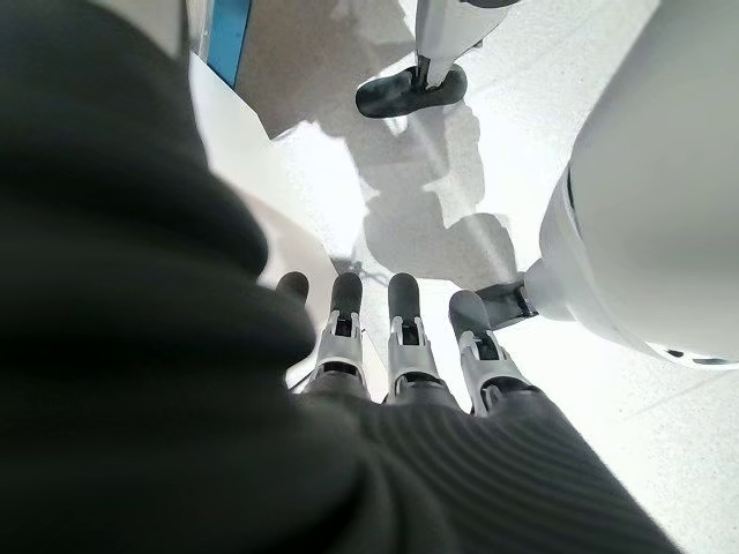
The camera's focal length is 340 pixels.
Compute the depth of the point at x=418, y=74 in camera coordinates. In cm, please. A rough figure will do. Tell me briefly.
The point at x=418, y=74 lies at roughly 48 centimetres from the camera.
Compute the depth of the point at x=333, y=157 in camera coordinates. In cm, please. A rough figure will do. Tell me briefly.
The point at x=333, y=157 lies at roughly 55 centimetres from the camera.
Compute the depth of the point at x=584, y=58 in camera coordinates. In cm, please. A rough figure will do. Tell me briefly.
The point at x=584, y=58 lies at roughly 51 centimetres from the camera.
